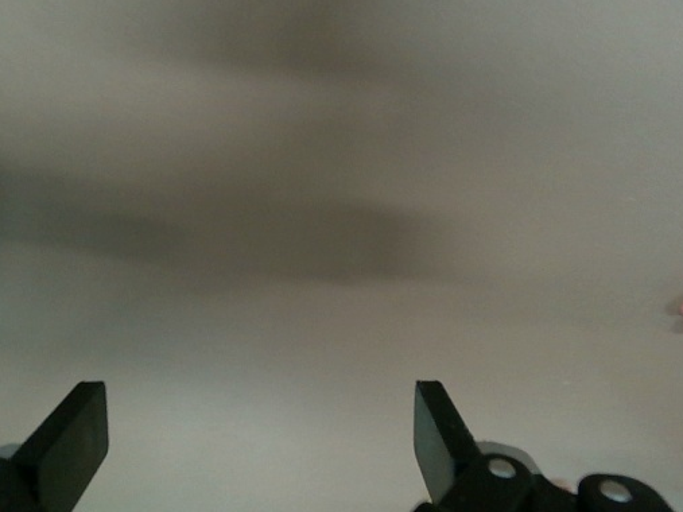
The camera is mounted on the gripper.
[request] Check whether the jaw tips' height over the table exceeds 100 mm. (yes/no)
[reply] no
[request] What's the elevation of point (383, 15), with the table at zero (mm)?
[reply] around 0 mm
